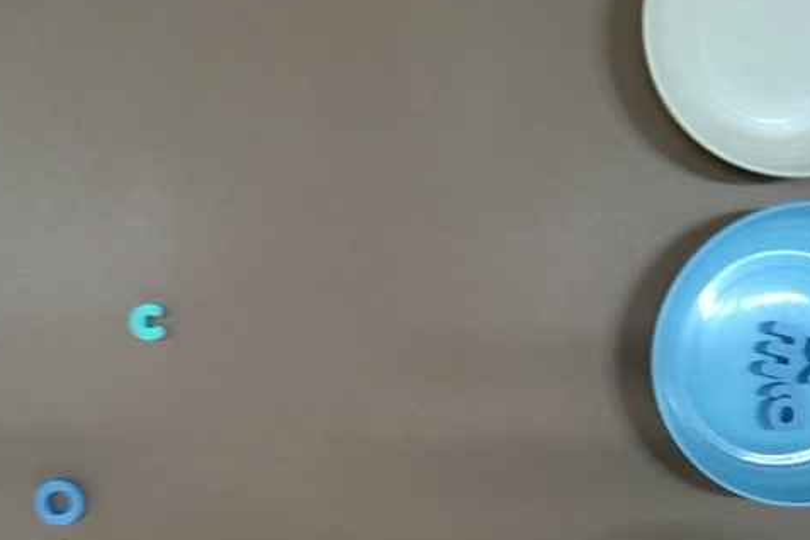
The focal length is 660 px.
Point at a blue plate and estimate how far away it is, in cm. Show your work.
Location: (749, 352)
Opposite edges: (748, 216), (748, 496)
Size in pixels = 496 − 216 = 280 px
True size ≈ 18.4 cm
Depth = focal length × true size / size in pixels = 660 × 18.4 / 280 = 43.4 cm
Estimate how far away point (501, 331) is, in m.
0.45
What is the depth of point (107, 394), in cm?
46.0
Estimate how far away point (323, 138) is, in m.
0.44
